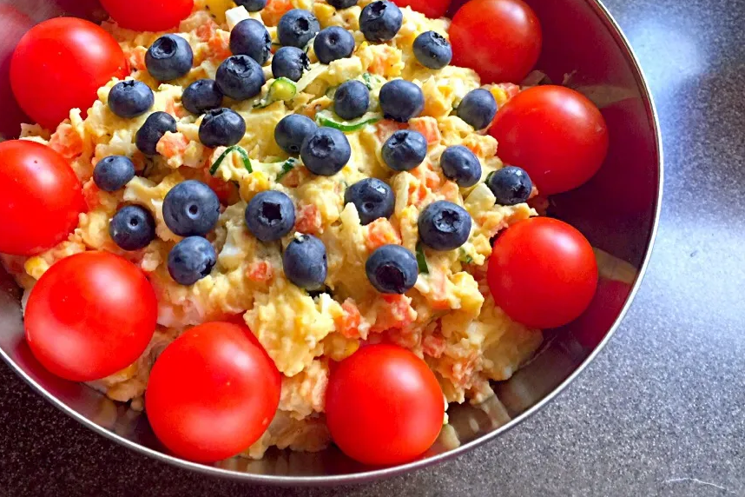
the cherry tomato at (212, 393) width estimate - 3.1 centimeters.
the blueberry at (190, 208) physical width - 1.5 centimeters.
